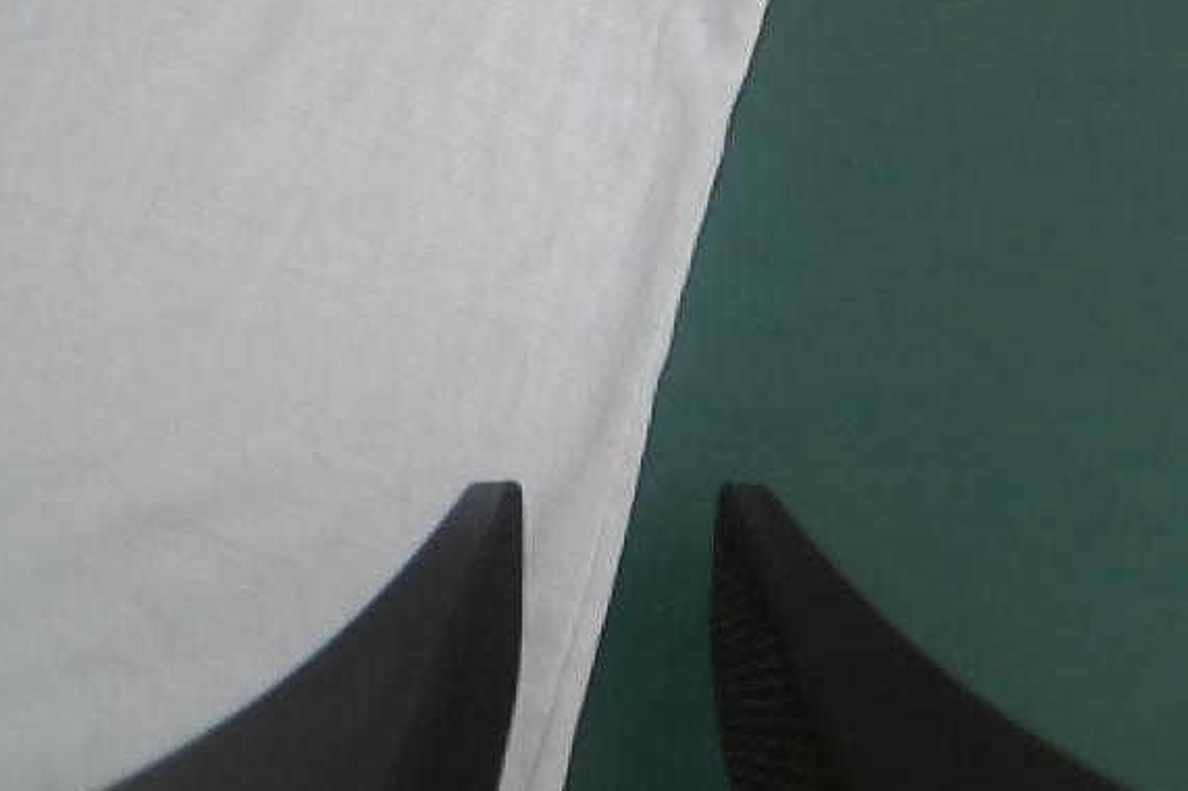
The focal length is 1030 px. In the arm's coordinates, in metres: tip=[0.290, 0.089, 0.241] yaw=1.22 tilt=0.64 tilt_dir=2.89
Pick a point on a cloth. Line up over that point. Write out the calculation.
Cloth: pixel (331, 132)
Going straight down, the gripper lands at: (647, 568)
Error right in the image ≈ -0.094 m
Error up in the image ≈ 0.124 m
Image right, in the arm's axes = (cos(yaw), sin(yaw)) = (cos(1.22), sin(1.22)) = (0.344, 0.939)
Image up, in the arm's axes = (-sin(yaw), cos(yaw)) = (-0.939, 0.344)
Move = error right × image right + error up × image up = -0.094 × (0.344, 0.939) + 0.124 × (-0.939, 0.344) = (-0.149, -0.046) m
Goal = tip + move = (0.290, 0.089) + (-0.149, -0.046) = (0.141, 0.043) m
Length of the move = √((-0.149)² + (-0.046)²) = 0.156 m
Lined up already (within 0.02 m)? 0.156 ≥ 0.02, so no
